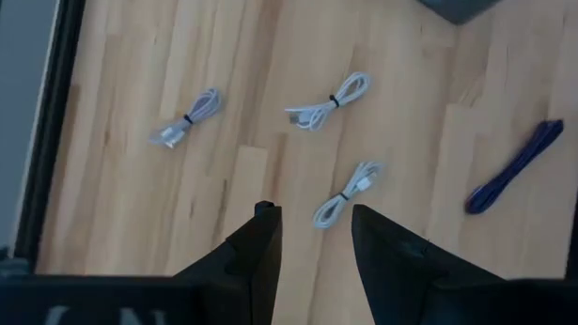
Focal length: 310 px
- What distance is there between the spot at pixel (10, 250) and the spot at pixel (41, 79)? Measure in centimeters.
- 24.2 cm
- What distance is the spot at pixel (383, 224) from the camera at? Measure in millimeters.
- 86 mm
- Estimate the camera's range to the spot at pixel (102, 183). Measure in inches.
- 17.0 in
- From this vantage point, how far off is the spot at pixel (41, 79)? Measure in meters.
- 0.432 m
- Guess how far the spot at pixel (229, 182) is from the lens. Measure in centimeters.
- 42.7 cm
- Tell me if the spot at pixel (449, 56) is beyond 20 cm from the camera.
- Yes
